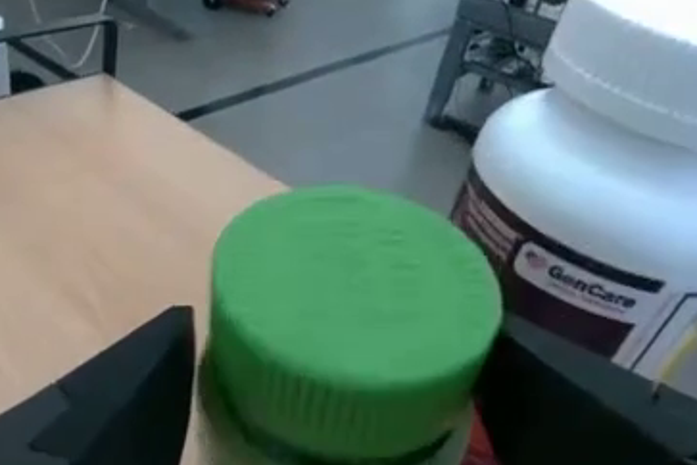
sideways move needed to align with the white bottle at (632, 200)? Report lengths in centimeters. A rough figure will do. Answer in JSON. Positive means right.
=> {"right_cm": 6}
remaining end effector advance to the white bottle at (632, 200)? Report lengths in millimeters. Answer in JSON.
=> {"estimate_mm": 15}
